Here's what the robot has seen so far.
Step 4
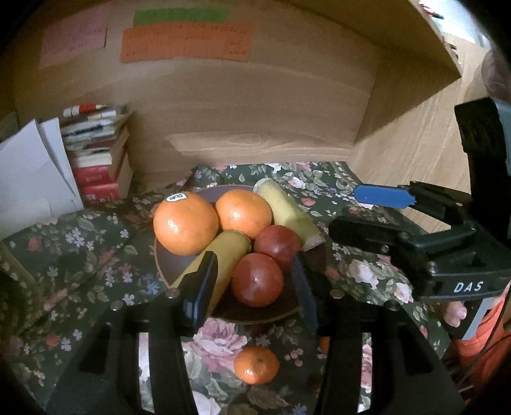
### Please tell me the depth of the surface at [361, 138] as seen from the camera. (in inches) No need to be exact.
Approximately 17 inches

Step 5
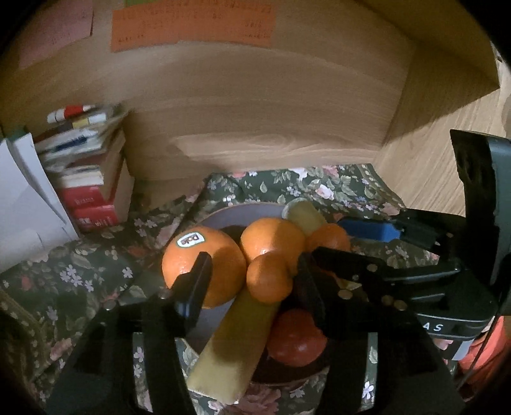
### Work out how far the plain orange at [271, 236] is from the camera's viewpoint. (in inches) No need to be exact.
Approximately 6 inches

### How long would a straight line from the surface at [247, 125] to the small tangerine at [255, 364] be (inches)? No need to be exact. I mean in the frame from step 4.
Approximately 14 inches

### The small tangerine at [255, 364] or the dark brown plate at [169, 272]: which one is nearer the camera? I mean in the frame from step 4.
The small tangerine

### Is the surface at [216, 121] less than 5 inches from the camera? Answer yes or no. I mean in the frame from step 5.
No

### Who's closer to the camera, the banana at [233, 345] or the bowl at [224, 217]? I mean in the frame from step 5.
The banana

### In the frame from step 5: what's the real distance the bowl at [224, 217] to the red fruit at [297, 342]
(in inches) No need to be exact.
Approximately 6 inches

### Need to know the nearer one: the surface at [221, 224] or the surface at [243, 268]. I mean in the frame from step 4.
The surface at [243, 268]

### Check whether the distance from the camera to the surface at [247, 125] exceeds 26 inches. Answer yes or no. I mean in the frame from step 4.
No

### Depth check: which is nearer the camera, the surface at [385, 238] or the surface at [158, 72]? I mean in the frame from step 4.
The surface at [385, 238]

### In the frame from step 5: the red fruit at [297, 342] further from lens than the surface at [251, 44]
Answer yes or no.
No

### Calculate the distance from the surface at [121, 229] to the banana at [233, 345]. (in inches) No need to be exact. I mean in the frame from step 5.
Approximately 6 inches

